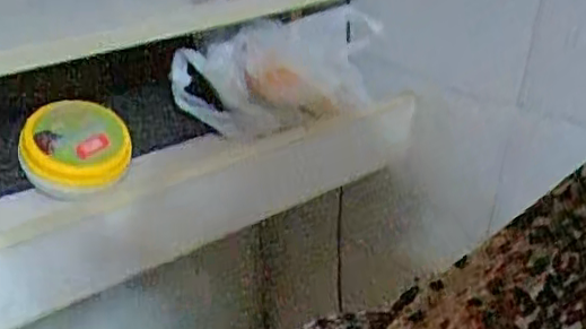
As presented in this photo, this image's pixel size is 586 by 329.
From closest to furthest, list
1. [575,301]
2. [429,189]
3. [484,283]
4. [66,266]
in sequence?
1. [575,301]
2. [484,283]
3. [66,266]
4. [429,189]

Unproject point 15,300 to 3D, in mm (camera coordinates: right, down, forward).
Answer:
(-191, 93, 478)

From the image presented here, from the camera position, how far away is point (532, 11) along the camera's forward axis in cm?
69.1

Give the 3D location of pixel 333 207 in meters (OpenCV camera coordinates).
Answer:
(0.049, 0.052, 0.852)

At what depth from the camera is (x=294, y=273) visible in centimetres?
90.2

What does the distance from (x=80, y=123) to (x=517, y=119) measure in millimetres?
430

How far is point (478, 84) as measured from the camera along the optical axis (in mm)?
715

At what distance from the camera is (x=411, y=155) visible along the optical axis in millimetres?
727

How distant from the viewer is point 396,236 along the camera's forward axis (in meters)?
0.767

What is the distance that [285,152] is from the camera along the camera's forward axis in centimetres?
62.8

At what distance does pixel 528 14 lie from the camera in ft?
2.273

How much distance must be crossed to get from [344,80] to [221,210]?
189 millimetres

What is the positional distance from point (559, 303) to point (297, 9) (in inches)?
20.95

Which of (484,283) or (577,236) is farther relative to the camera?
(484,283)

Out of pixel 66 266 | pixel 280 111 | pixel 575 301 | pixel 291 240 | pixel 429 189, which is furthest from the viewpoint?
pixel 291 240

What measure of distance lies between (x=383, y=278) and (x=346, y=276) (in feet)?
0.136

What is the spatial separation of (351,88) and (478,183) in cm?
18.0

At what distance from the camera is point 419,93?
71.5cm

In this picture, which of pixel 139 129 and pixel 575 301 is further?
pixel 139 129

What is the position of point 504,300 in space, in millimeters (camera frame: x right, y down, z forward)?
(82, 53, 276)

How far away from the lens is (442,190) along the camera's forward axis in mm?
751

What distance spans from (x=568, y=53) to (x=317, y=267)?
1.294ft

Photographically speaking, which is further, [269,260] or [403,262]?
[269,260]
